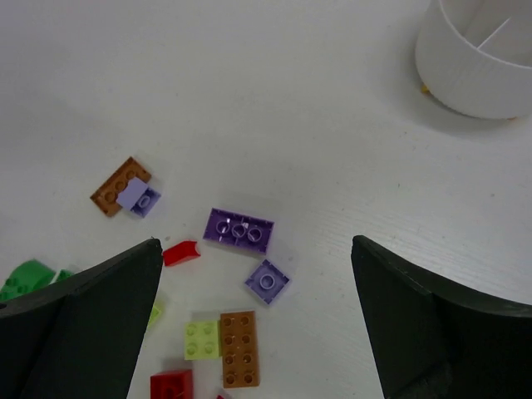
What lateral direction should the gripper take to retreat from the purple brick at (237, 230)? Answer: right
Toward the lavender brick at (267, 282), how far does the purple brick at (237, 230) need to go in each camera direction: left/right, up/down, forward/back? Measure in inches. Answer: right 1.2 inches, down 1.8 inches and back 0.8 inches
